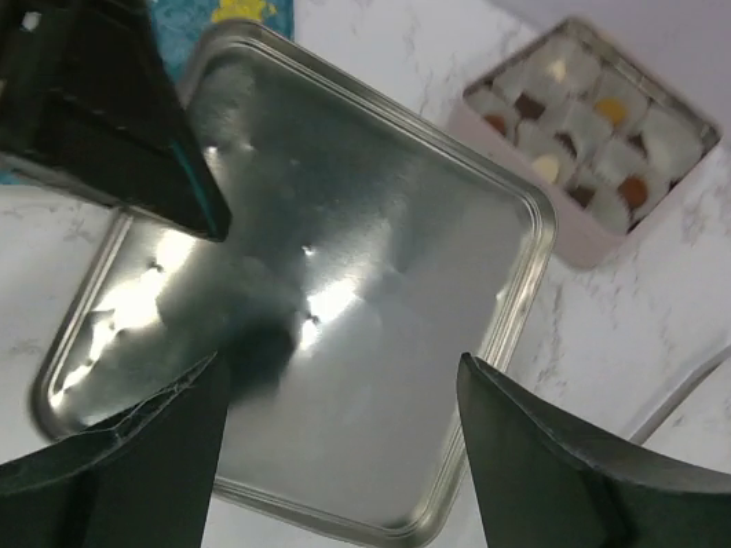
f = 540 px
Input: Can you tell how far the lid located at [364, 227] is from the camera in inches?
Output: ~9.9 inches
Input: Between pixel [278, 413] and the chocolate located at [532, 106], which is further from where the shot was taken?
Output: the chocolate located at [532, 106]
Input: Camera-to-pixel [123, 506] range in inches?
Output: ~3.1 inches
Input: how far past pixel [92, 468] is pixel [532, 44], depth-wise
Give it in inches.
Output: ~16.8 inches
Input: Quick one: pixel [728, 219] or pixel [361, 238], which is farther out from the camera?
Output: pixel [728, 219]
Input: Depth estimate for pixel [141, 252], please. Give it in inches.
Output: ~8.6 inches
